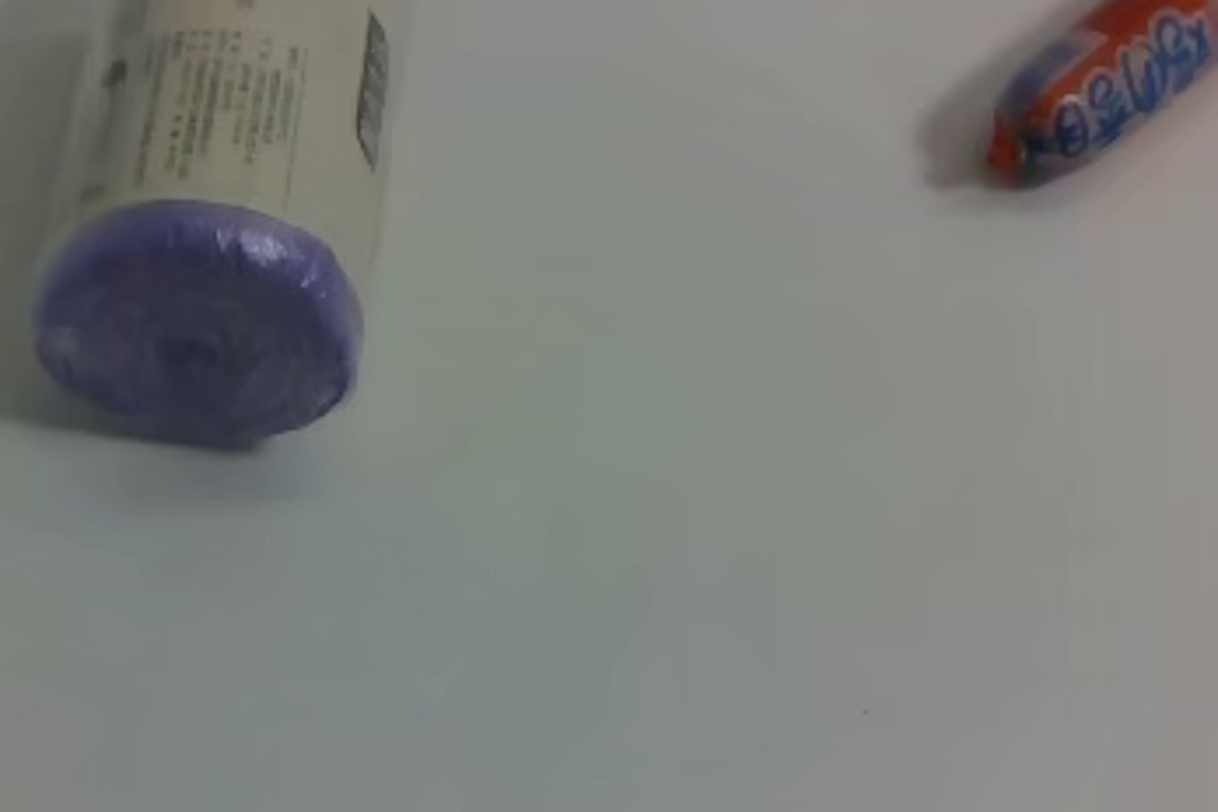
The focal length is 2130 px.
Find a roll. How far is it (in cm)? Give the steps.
Location: (211, 243)
Edges: (75, 111), (385, 161)
Size in pixels = sqrt((385 - 75)**2 + (161 - 111)**2) = 314 px
Physical size ~ 5.9 cm
Depth = focal length * physical size / size in pixels = 2130 * 5.9 / 314 = 40.0 cm
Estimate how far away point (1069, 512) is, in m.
0.433
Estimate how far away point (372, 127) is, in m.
0.411
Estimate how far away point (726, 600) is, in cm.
41.4
